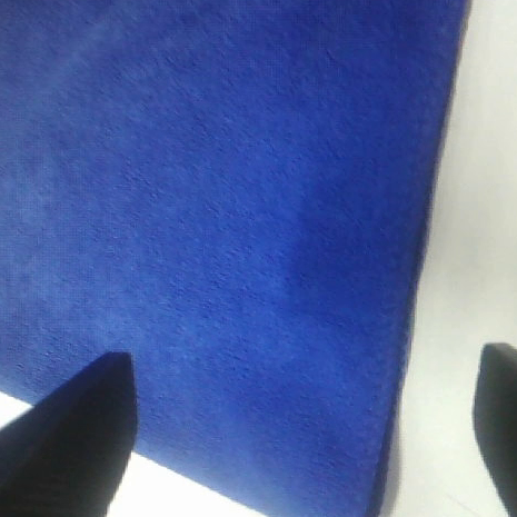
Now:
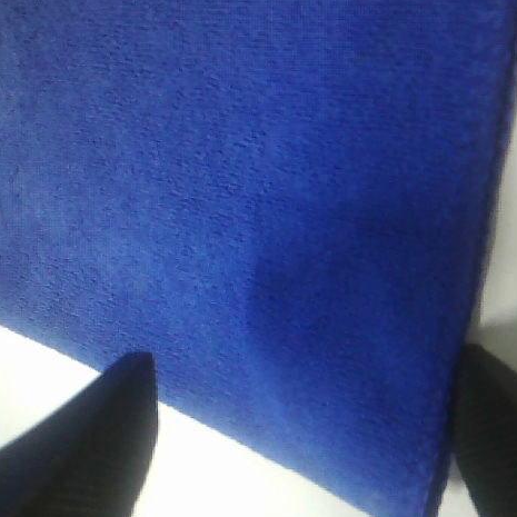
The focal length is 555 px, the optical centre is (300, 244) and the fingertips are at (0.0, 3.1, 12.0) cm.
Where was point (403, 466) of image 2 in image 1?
[344, 498]
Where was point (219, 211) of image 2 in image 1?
[208, 300]
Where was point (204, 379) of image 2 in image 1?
[182, 436]
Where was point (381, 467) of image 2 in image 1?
[328, 500]
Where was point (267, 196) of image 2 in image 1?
[248, 291]
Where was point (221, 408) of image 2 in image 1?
[196, 460]
